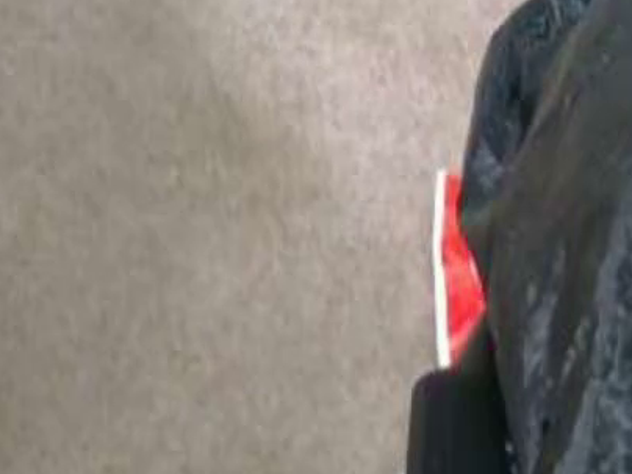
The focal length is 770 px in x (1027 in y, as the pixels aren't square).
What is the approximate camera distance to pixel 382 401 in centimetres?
57.0

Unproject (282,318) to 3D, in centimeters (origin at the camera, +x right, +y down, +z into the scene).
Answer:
(-2.3, 4.7, 59.1)

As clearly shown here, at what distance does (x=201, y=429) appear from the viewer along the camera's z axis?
530mm

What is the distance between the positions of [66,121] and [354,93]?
24.9 cm

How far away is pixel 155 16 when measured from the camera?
2.397 ft

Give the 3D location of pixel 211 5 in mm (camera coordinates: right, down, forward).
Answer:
(-90, -156, 758)

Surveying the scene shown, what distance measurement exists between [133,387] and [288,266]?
0.142 metres

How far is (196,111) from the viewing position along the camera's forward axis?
2.244ft

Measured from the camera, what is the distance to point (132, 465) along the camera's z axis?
1.663 ft

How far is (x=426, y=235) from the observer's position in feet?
2.200

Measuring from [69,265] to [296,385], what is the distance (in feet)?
0.550

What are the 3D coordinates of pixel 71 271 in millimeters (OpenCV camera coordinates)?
(-165, 20, 573)

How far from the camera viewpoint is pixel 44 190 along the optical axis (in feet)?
1.985

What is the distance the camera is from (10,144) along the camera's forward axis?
2.035 feet

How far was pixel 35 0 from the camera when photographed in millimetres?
705

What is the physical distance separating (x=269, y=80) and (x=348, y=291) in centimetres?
18.4

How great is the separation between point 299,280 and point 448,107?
0.245 meters

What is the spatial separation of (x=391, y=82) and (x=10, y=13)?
1.067 ft
